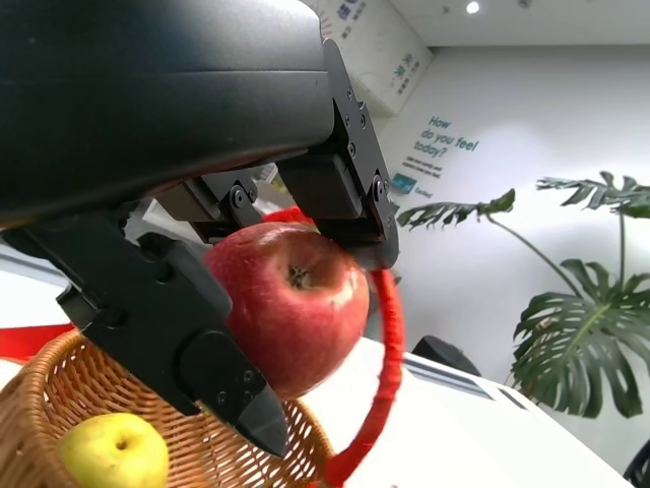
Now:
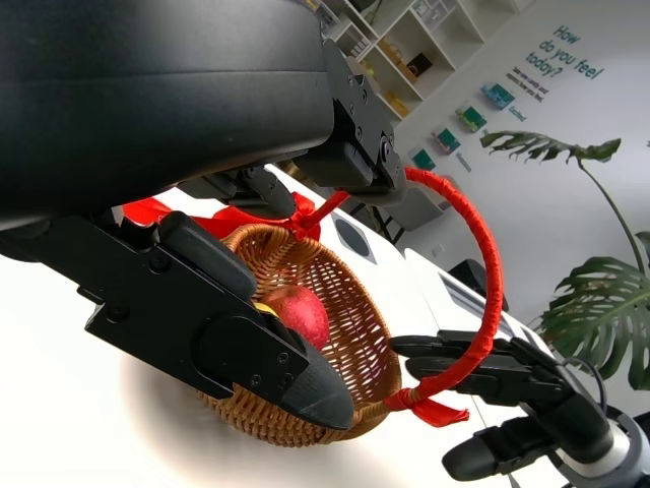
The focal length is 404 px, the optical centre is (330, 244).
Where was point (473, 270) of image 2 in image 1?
[434, 346]
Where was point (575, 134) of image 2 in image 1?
[474, 195]
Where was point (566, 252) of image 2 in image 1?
[511, 303]
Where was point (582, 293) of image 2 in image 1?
[539, 334]
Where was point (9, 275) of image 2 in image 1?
out of view
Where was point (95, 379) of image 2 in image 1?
out of view
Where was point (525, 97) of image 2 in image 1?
[425, 177]
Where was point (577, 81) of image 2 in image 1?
[462, 155]
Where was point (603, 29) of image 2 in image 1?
[466, 112]
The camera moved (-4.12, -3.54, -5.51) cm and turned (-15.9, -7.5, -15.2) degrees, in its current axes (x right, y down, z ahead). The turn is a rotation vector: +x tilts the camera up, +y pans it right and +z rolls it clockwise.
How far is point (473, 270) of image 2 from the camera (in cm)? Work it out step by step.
In image 1: (434, 346)
Lens distortion: small
Without the rotation = (434, 346) rotated by (15.9, 7.5, 15.2) degrees = (471, 265)
Shift in y = 265 - 270 = -5 px, too small to triangulate
Depth ~ 244.8 cm
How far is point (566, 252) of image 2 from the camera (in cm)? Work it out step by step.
In image 1: (511, 303)
Lens distortion: small
Without the rotation = (511, 303) rotated by (15.9, 7.5, 15.2) degrees = (566, 247)
Shift in y = 247 - 252 = -5 px, too small to triangulate
Depth ~ 259.9 cm
